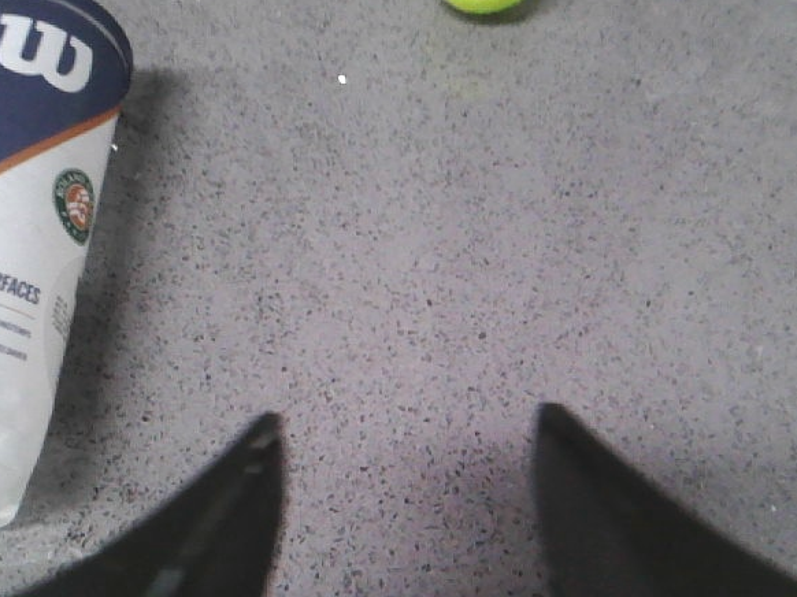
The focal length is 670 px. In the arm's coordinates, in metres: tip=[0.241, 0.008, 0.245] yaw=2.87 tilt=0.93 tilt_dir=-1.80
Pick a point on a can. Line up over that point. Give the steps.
Can: pixel (51, 54)
Where the gripper would land: (451, 587)
Offset right in the picture ≈ -0.151 m
Offset up in the picture ≈ 0.187 m
Picture right, in the arm's axes = (cos(yaw), sin(yaw)) = (cos(2.87), sin(2.87)) = (-0.963, 0.268)
Picture up, in the arm's axes = (-sin(yaw), cos(yaw)) = (-0.268, -0.963)
Move = offset right × picture right + offset up × picture up = -0.151 × (-0.963, 0.268) + 0.187 × (-0.268, -0.963) = (0.095, -0.221) m
Target = tip + move = (0.241, 0.008) + (0.095, -0.221) = (0.336, -0.213) m
Length of the move = √(0.095² + (-0.221)²) = 0.241 m
Lined up before the move (within 0.02 m)? 0.241 ≥ 0.02, so no
